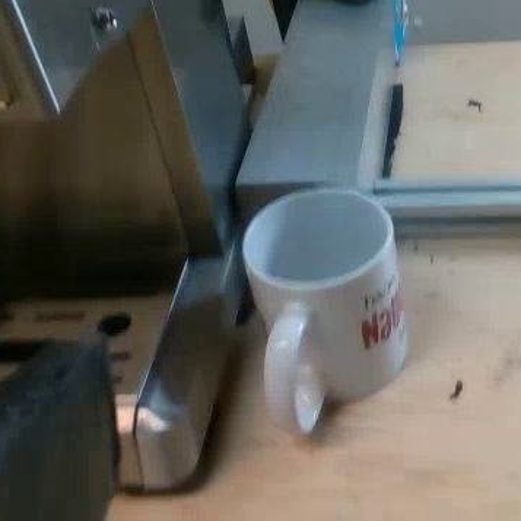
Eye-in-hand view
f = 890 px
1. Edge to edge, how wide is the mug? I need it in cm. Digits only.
7.6
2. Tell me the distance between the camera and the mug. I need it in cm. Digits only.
44.0
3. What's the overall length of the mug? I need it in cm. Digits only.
11.8
